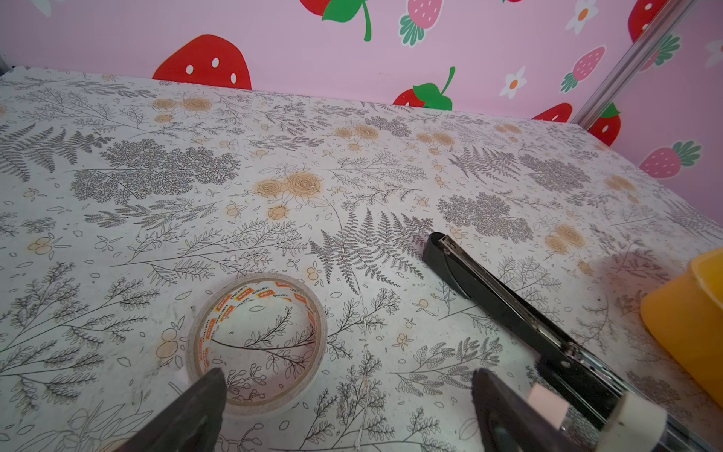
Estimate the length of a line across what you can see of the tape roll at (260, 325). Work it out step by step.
Real size ≈ 8.9 cm
Edges: (209, 299), (308, 388)
Size in the image = √((308 - 209)² + (388 - 299)²) = 133 px
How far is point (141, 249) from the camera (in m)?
0.220
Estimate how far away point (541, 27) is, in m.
0.510
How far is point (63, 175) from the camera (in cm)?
25.4
